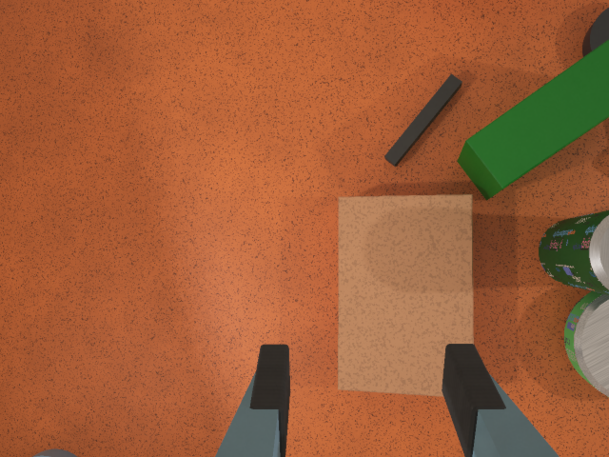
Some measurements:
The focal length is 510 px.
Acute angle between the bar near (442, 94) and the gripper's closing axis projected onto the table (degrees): 50 degrees
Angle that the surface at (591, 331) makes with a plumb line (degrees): 90 degrees
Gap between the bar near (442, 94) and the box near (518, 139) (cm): 3.7 cm
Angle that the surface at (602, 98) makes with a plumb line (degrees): 90 degrees
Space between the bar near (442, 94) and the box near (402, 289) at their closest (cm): 2.8 cm
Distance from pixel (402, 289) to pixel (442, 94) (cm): 16.2 cm
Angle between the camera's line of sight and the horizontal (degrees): 77 degrees
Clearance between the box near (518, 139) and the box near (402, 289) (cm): 1.1 cm
